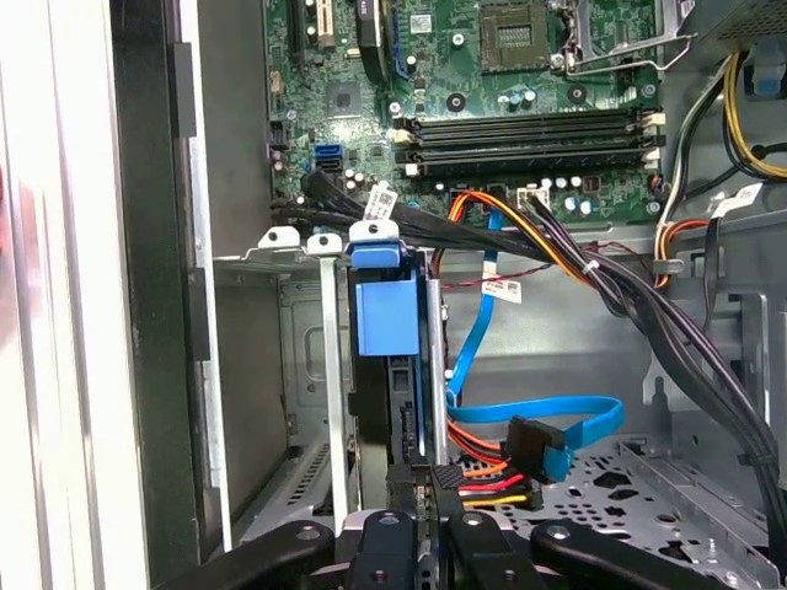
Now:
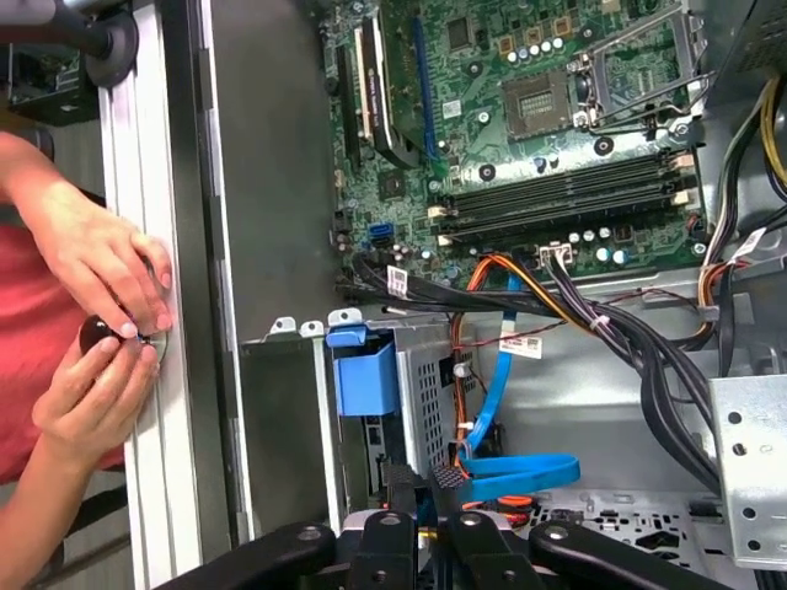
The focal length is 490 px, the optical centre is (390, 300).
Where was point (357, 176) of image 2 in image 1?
[299, 83]
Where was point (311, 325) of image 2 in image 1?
[323, 238]
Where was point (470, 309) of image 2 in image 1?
[458, 245]
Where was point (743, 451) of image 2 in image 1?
out of view
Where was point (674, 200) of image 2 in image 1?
[646, 156]
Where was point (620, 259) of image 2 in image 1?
[586, 210]
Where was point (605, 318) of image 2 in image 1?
[596, 264]
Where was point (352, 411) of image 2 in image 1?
[374, 349]
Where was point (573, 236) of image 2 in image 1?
[546, 181]
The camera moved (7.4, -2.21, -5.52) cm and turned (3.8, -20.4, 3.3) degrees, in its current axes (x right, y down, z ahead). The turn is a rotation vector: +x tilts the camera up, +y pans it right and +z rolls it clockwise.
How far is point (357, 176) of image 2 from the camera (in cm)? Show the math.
Same point in image 1: (299, 83)
Lens distortion: small
With the camera's turn undone = (299, 83) rotated by (-3.8, 20.4, -3.3) degrees = (464, 123)
Disparity in x = 464 - 357 = 107 px
Pixels from centre = 464 - 390 = 74 px
Depth = (focal length * move right - pixels from centre * move ahead) / disparity = (490 * 7.4 - 74 * (-5.52)) / 107 = (3626 - (-408.48)) / 107 = 4034.48 / 107 = 37.7 cm
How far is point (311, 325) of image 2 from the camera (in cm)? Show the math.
Same point in image 1: (323, 238)
Lens distortion: small
With the camera's turn undone = (323, 238) rotated by (-3.8, 20.4, -3.3) degrees = (497, 269)
Disparity in x = 497 - 311 = 186 px
Pixels from centre = 497 - 390 = 107 px
Depth = (focal length * move right - pixels from centre * move ahead) / disparity = (490 * 7.4 - 107 * (-5.52)) / 186 = (3626 - (-590.64)) / 186 = 4216.64 / 186 = 22.7 cm
